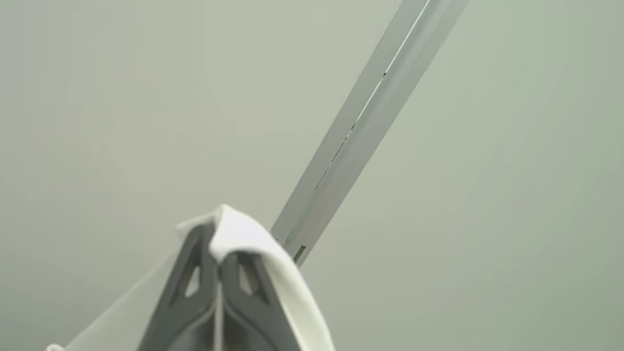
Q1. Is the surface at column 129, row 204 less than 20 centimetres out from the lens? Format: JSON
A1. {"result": false}

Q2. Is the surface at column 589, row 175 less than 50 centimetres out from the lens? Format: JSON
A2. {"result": false}

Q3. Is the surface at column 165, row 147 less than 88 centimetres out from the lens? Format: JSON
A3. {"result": true}

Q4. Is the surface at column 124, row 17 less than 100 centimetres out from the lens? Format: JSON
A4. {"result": true}

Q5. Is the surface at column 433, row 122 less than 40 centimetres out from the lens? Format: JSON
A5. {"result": false}

